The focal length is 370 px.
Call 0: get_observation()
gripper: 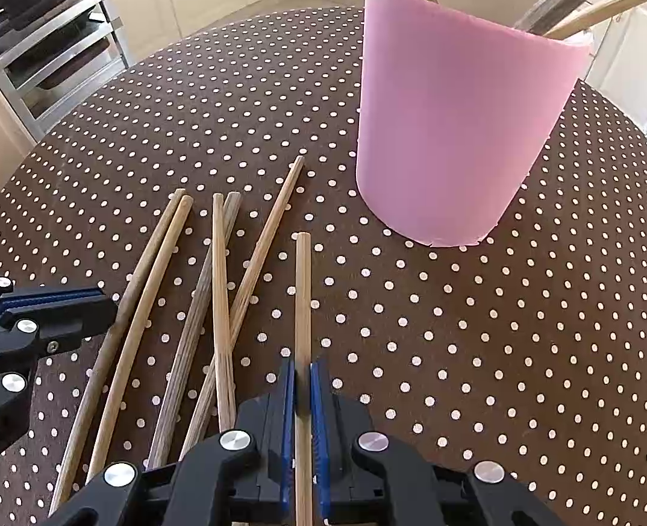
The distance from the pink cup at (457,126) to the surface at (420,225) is 5.3 centimetres.
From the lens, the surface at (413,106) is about 11.2 centimetres away.
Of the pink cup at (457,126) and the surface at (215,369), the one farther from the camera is the surface at (215,369).
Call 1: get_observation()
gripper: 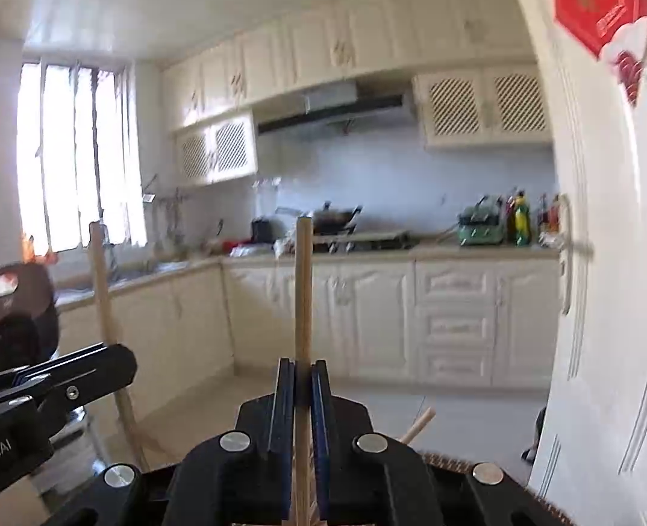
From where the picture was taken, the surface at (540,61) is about 62.8 centimetres away.
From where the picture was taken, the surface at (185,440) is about 153.2 centimetres away.
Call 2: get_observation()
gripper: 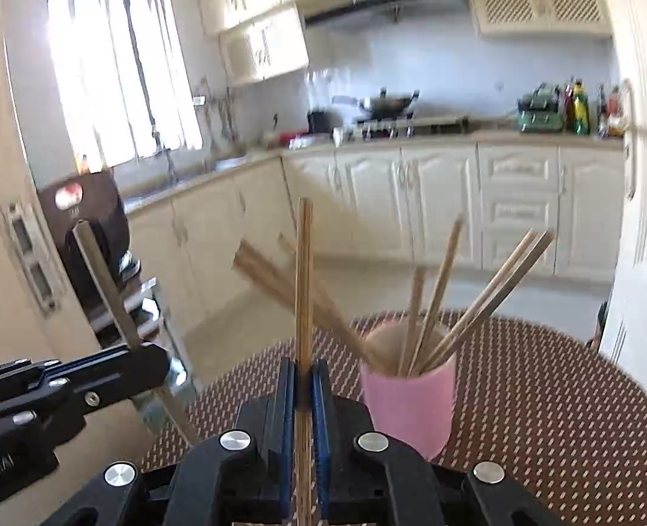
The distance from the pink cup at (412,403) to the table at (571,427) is 17.8 centimetres.
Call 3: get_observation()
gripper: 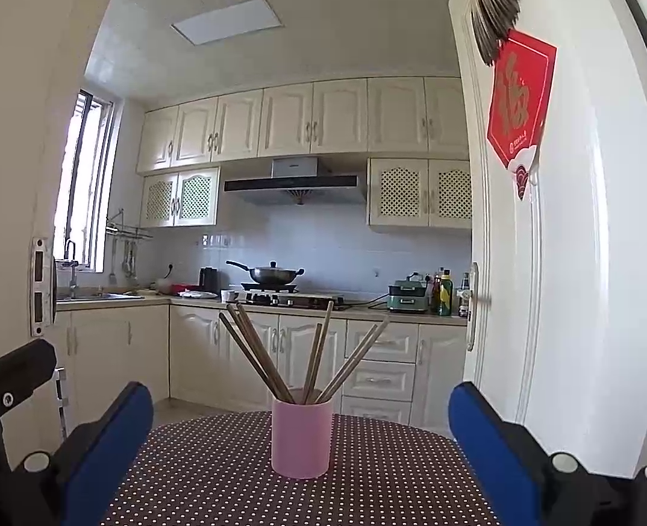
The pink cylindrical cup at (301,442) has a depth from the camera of 42.1 centimetres.
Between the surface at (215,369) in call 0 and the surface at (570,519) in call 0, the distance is 15.9 centimetres.
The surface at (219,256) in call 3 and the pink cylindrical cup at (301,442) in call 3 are 251.1 centimetres apart.
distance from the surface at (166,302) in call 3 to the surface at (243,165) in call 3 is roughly 106.9 centimetres
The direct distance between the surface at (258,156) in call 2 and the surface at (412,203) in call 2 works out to 95.1 centimetres.
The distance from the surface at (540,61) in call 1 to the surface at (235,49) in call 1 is 204.8 centimetres.
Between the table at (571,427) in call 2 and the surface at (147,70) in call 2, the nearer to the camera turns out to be the table at (571,427) in call 2.
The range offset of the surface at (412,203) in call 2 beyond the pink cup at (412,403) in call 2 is 164.6 centimetres.
